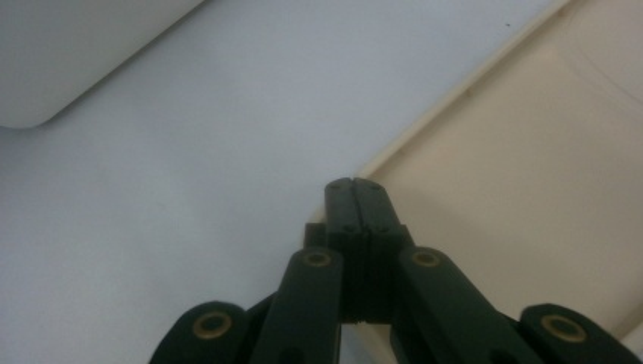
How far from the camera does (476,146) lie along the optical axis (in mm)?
112

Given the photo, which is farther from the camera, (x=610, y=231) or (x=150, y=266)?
(x=150, y=266)

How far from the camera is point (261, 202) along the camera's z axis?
124 millimetres

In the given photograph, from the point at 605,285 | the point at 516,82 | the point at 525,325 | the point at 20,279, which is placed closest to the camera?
the point at 525,325

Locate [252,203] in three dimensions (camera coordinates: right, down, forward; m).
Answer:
(-0.026, 0.008, 0.125)

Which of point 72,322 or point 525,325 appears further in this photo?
point 72,322

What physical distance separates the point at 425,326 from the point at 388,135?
0.248 feet

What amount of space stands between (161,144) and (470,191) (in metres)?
0.124

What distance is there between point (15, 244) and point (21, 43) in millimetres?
85

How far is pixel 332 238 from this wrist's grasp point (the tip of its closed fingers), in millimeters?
38

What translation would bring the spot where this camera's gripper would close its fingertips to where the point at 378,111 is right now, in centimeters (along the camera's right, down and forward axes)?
(1.3, -3.3, 1.1)

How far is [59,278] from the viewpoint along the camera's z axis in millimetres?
135

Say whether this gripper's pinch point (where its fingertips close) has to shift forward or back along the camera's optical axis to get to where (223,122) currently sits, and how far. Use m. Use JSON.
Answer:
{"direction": "forward", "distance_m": 0.024}

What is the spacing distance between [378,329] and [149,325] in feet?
0.287

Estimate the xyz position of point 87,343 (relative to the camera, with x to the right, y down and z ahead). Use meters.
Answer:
(-0.089, 0.062, 0.125)

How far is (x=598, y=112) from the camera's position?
10.6cm

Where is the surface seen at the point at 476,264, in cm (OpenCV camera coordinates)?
(4.9, 2.6, 10.2)

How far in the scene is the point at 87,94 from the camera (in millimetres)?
158

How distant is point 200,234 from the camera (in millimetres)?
126

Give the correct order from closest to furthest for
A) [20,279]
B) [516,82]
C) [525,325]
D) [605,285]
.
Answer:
[525,325], [605,285], [516,82], [20,279]

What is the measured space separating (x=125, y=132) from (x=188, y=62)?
0.042m

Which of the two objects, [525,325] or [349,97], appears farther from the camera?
[349,97]

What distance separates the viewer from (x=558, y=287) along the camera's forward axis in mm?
96

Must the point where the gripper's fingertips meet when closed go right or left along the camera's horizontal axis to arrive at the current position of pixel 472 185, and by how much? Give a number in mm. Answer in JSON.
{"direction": "right", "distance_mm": 41}

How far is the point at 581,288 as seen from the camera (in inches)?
3.72

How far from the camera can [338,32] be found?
13.6 centimetres

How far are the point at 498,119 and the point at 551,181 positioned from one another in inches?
1.03
